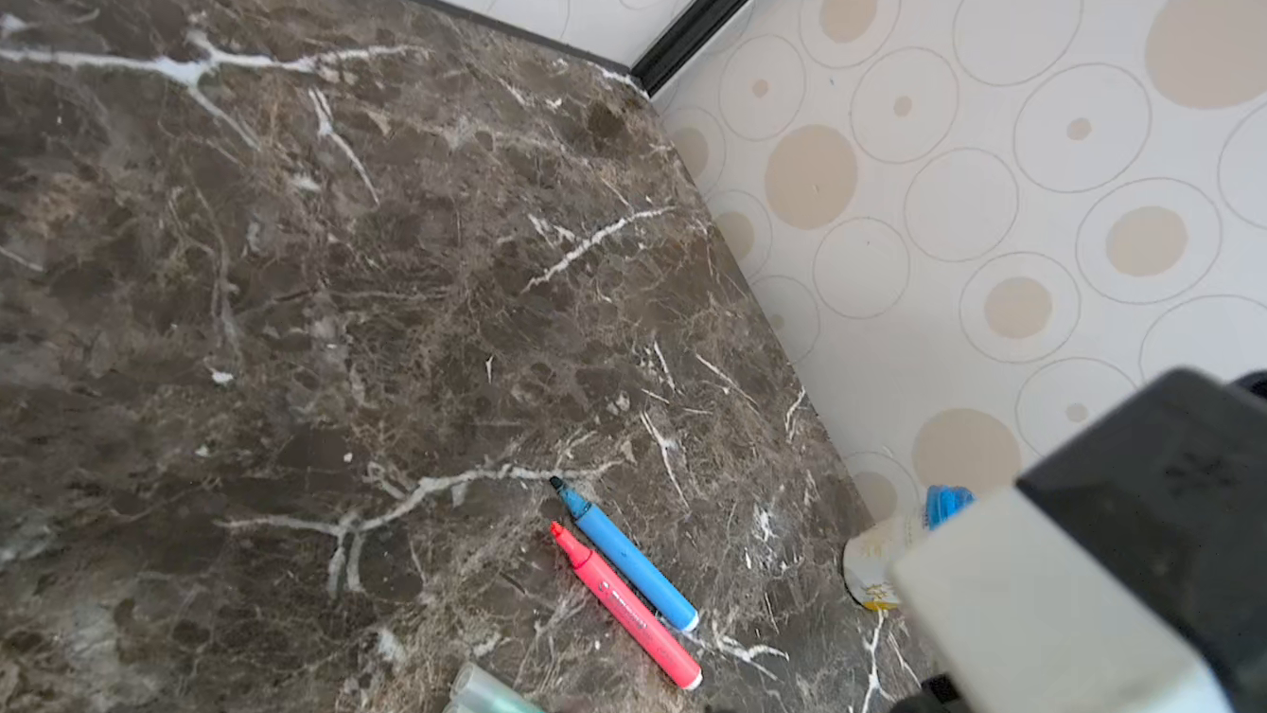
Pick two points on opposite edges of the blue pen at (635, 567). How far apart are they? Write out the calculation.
Actual size: about 12.1 cm
Endpoints: (550, 478), (693, 628)
Size in the image = sqrt((693 - 550)^2 + (628 - 478)^2) = 207 px
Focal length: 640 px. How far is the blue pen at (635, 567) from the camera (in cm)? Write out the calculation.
Distance from the camera = focal length * actual size / size in the image = 640 * 12.1 / 207 = 37.4 cm
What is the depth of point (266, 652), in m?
0.23
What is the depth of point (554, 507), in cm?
35.6
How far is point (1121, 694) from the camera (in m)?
0.06
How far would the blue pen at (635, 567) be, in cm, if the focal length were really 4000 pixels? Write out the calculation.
Distance from the camera = focal length * actual size / size in the image = 4000 * 12.1 / 207 = 233.8 cm
